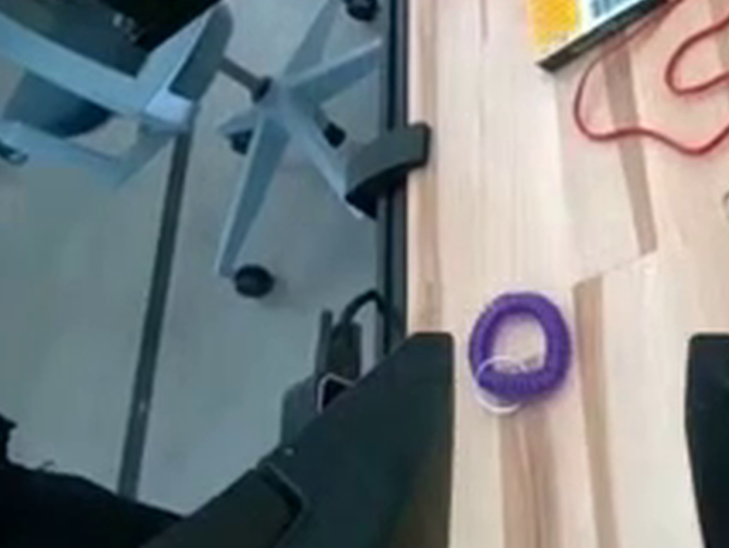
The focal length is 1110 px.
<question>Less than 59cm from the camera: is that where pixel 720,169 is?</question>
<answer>yes</answer>
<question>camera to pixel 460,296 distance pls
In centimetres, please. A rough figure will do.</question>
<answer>In camera coordinates, pixel 460,296 has a depth of 53cm.</answer>
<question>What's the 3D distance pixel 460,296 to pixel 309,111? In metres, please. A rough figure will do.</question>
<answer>The real-world distance between pixel 460,296 and pixel 309,111 is approximately 1.53m.</answer>
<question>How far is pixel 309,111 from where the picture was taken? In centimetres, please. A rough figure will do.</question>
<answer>The distance between the lens and pixel 309,111 is 202cm.</answer>
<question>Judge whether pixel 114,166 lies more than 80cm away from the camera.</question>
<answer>yes</answer>
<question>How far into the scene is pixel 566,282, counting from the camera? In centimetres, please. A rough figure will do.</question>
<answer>In this image, the depth of pixel 566,282 is roughly 48cm.</answer>
